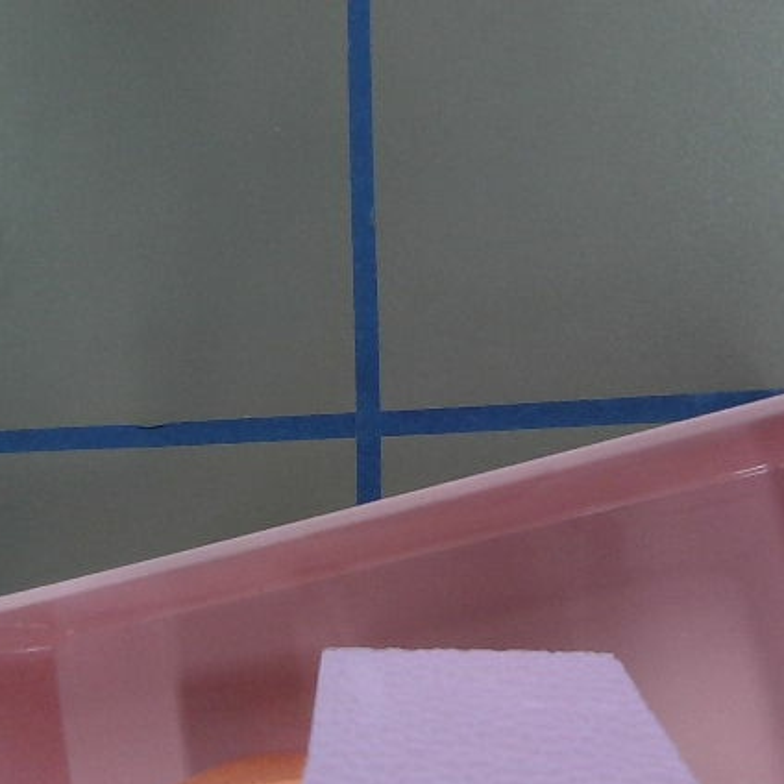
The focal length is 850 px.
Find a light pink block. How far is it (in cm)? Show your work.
Pixel: (470, 768)
Edge pixels: (307, 768), (686, 768)
Size in pixels = 686 − 307 = 379 px
Physical size ≈ 4.2 cm
Depth = focal length × physical size ÷ size in pixels = 850 × 4.2 ÷ 379 = 9.4 cm
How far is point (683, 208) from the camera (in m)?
0.320
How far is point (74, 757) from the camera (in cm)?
34.4
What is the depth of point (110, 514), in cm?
36.0
